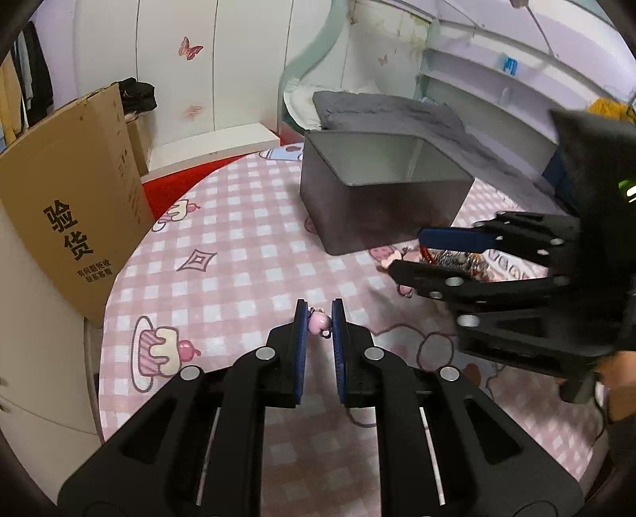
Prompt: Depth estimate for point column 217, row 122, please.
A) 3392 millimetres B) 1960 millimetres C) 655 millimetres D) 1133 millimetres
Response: D) 1133 millimetres

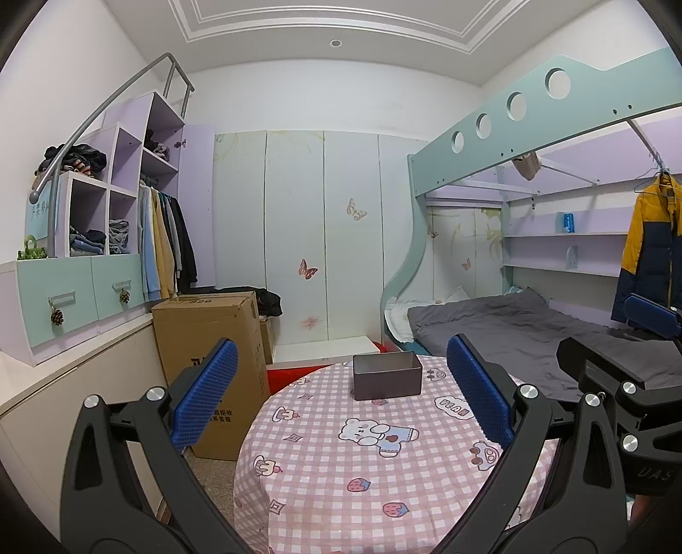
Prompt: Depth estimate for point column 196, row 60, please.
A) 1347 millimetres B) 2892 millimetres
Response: A) 1347 millimetres

